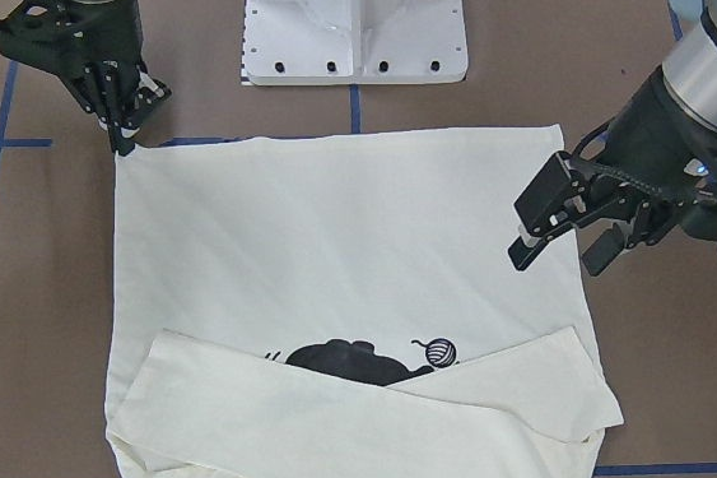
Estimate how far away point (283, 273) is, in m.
0.915
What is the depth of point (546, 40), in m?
1.076
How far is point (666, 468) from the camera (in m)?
0.853
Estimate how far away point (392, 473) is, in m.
0.832
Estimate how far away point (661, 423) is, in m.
0.876
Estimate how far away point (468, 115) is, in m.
1.023
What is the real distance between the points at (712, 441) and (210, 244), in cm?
55.3
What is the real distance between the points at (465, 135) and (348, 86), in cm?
15.2
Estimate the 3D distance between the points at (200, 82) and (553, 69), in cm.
41.9
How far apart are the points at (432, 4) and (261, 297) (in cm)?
44.2
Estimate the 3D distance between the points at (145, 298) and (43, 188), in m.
0.190
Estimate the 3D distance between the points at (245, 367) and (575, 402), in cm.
32.9
